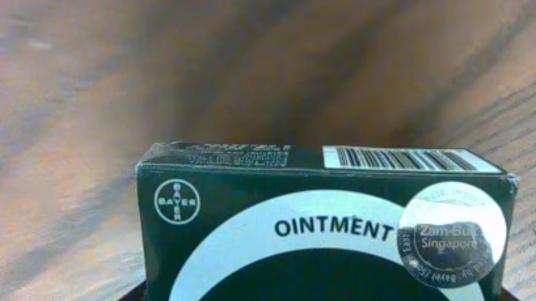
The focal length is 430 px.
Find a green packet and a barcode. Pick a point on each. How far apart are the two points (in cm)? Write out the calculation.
Green packet: pixel (324, 249), depth ≈ 7.2 cm
Barcode: pixel (342, 157), depth ≈ 7.8 cm
Offset in the image plane ≈ 1.6 cm
Depth offset = 7.8 − 7.2 = 0.6 cm
Total distance = √(offset in the image plane² + depth offset²) = √(1.6² + 0.6²) = 1.7 cm
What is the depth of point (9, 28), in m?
0.101
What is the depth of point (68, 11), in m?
0.100
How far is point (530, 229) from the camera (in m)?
0.112
